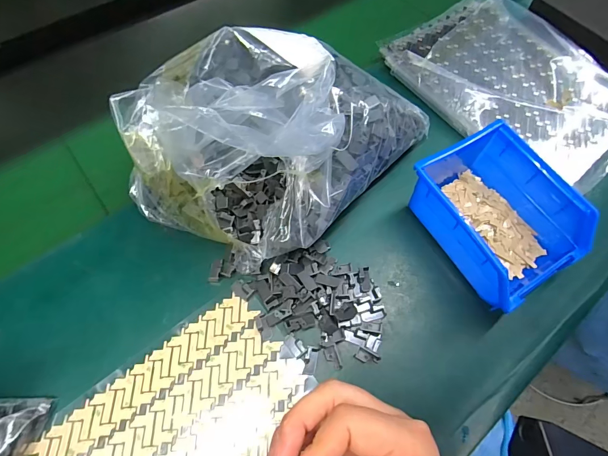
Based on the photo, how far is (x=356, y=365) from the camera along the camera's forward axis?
295 mm

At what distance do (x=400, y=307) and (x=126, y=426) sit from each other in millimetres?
238

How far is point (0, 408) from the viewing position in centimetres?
28.0

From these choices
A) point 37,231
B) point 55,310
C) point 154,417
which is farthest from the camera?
point 37,231

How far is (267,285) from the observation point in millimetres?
318

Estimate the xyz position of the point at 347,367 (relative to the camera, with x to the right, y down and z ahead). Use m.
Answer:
(0.037, 0.116, 0.294)

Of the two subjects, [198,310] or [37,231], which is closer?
[198,310]

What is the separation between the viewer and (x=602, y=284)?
31.1cm

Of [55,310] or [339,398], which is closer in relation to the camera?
[339,398]

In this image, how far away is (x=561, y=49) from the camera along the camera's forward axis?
0.418 meters

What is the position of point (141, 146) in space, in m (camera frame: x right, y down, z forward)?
(-0.131, -0.067, 0.295)

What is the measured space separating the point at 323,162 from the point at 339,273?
0.347 feet

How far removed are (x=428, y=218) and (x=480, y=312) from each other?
0.098 metres

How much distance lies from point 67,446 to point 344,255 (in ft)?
0.850

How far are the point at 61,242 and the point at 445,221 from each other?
36.1 centimetres

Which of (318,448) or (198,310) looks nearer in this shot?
(318,448)

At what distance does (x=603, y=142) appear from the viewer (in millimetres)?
362

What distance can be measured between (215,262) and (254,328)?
71 mm

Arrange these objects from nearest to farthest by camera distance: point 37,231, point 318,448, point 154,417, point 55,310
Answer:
point 318,448 → point 154,417 → point 55,310 → point 37,231

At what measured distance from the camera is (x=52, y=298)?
0.335 metres

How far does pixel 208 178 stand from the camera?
0.807 feet

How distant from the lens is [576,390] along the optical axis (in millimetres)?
944

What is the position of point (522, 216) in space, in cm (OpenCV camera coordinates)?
(22.1, -1.2, 33.4)
